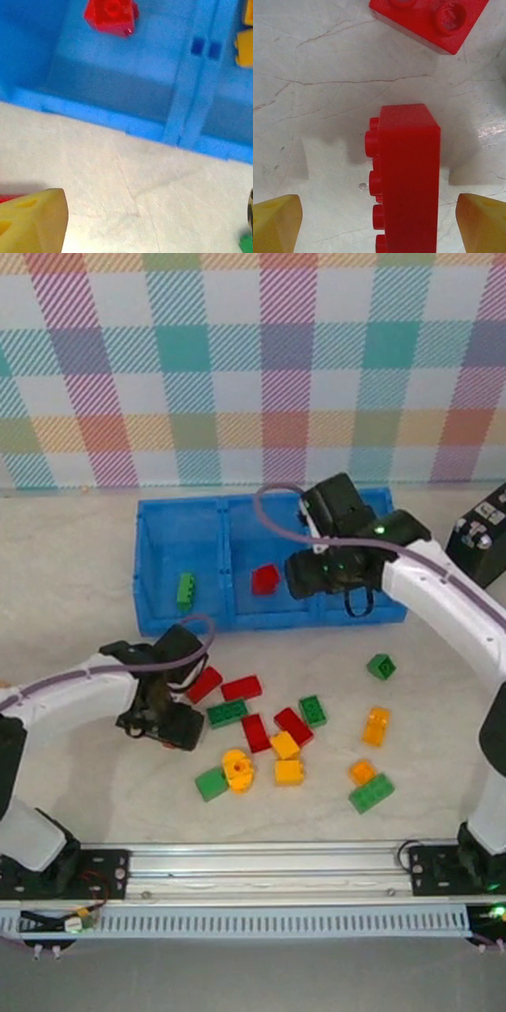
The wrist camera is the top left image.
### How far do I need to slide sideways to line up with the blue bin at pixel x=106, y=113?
left by 39 millimetres

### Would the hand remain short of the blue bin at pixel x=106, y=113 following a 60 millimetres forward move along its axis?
yes

